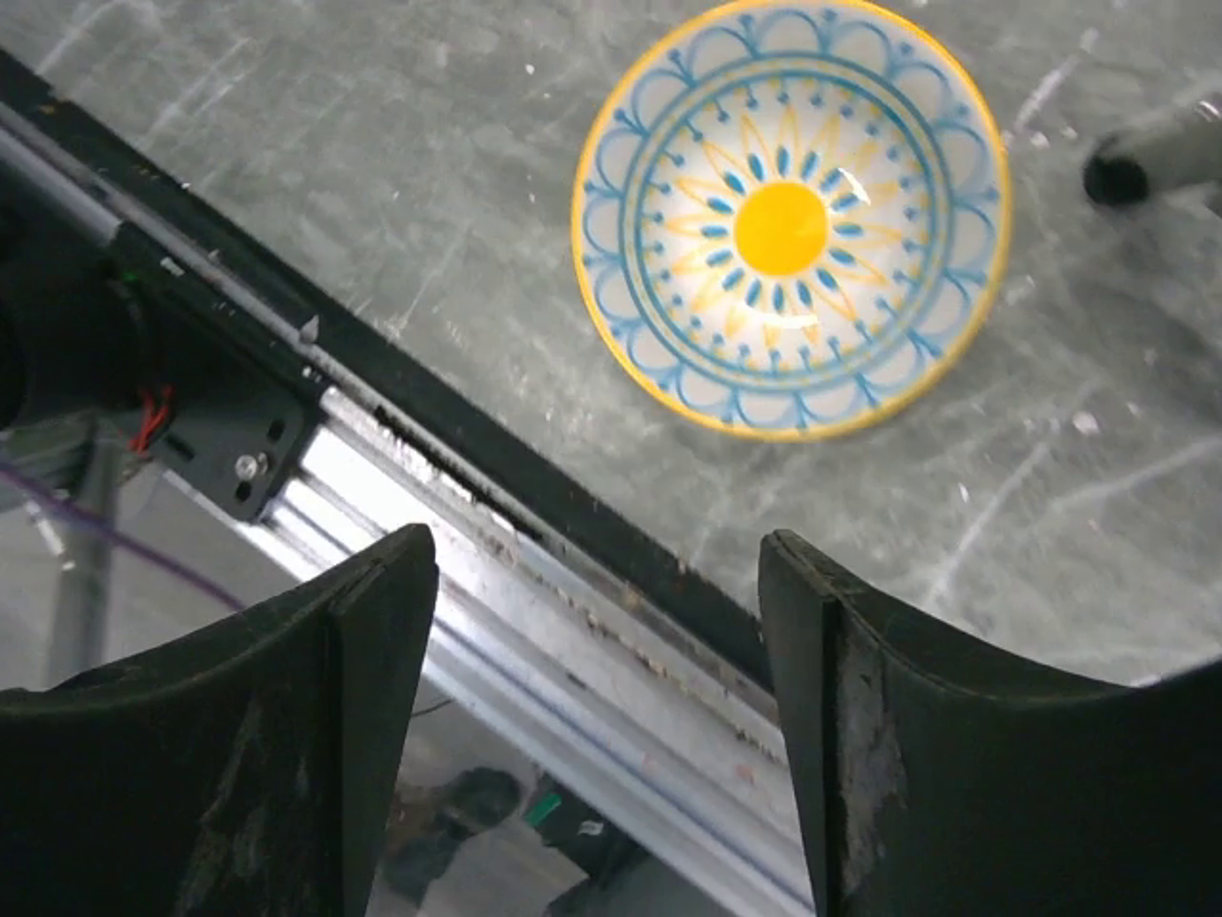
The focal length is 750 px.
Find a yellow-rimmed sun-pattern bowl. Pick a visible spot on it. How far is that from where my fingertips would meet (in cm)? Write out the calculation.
Where the fingertips would meet: at (609, 538), depth ≈ 14.9 cm
Yellow-rimmed sun-pattern bowl: at (791, 195), depth ≈ 25.2 cm
Ahead = object depth − fingertip depth = 25.2 − 14.9 = 10.3 cm
Right of the fingertips ≈ 5.9 cm
Down from the fingertips ≈ -10.3 cm
Straight-line distance = √(ahead² + right² + down²) = √(10.3² + 5.9² + (-10.3)²) = 15.7 cm
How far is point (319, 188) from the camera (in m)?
0.30
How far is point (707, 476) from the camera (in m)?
0.29
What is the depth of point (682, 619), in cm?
31.9
